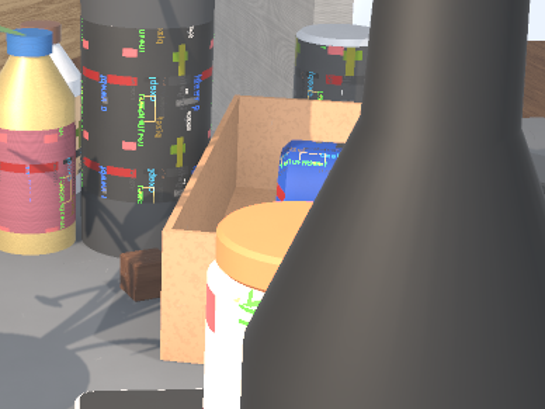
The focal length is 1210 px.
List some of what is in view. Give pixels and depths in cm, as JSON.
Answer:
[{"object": "block", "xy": [142, 274], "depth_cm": 72.7}, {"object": "bottle", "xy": [429, 262], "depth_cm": 23.2}]

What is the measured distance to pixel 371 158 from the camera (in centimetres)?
23.9

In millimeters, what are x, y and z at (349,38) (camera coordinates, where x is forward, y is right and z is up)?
(960, 60, 131)

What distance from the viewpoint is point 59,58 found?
34.60 inches

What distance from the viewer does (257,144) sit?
3.030ft

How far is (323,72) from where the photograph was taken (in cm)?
96.4

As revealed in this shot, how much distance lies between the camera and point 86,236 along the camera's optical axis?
2.663ft

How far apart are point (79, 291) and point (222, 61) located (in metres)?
1.994

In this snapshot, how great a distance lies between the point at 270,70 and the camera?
7.708 ft

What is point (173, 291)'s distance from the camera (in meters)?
0.646

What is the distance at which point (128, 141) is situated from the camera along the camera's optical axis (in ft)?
2.520

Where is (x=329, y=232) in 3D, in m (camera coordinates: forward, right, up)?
(0.243, 0.011, -0.006)
